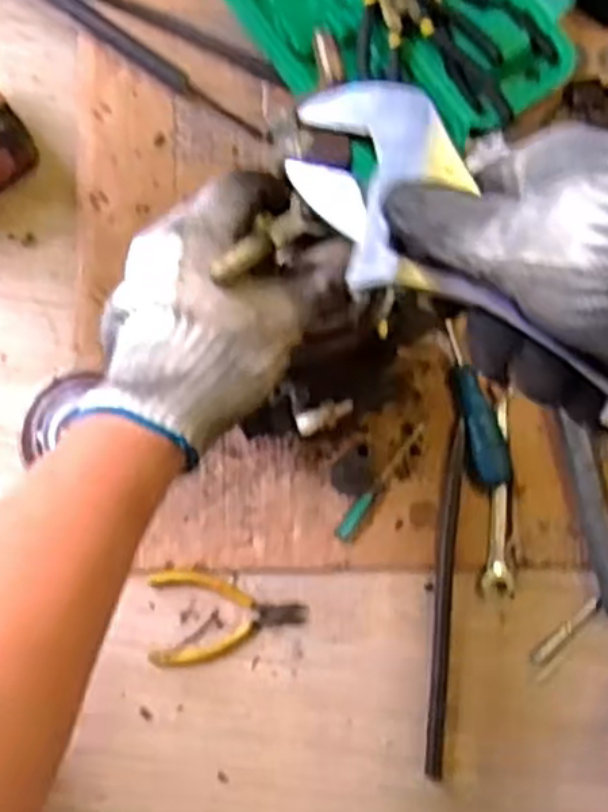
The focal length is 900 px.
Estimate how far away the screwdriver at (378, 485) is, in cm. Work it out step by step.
Edge pixels: (418, 425), (339, 542)
Physical size across the view ~ 10.6 cm
Size in pixels = sqrt((418 - 339)**2 + (542 - 425)**2) = 141 px
Depth = focal length * physical size / size in pixels = 900 * 10.6 / 141 = 67.7 cm
